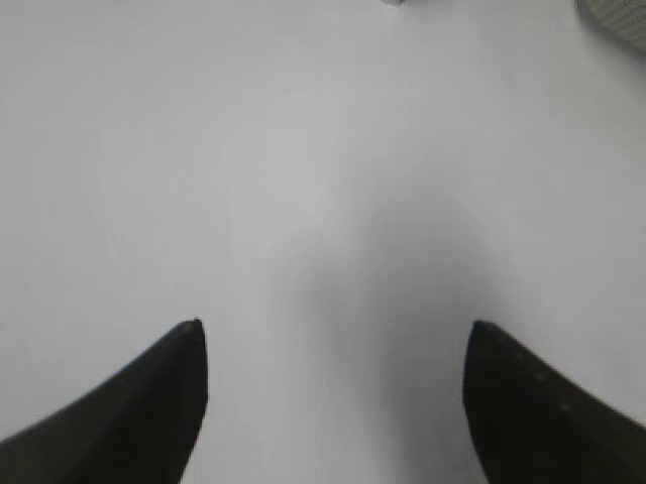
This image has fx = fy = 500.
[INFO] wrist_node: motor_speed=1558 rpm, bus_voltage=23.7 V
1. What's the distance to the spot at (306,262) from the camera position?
306 millimeters
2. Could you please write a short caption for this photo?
Gripper over a mostly bare, pale surface
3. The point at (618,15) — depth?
266 millimeters
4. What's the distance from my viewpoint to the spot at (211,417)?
309 millimeters
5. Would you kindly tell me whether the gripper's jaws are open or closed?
Open
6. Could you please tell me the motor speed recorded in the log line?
The recorded motor speed is 1558 rpm.
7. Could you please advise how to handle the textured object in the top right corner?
Move the camera to bring it fully into view before trying to grasp it.
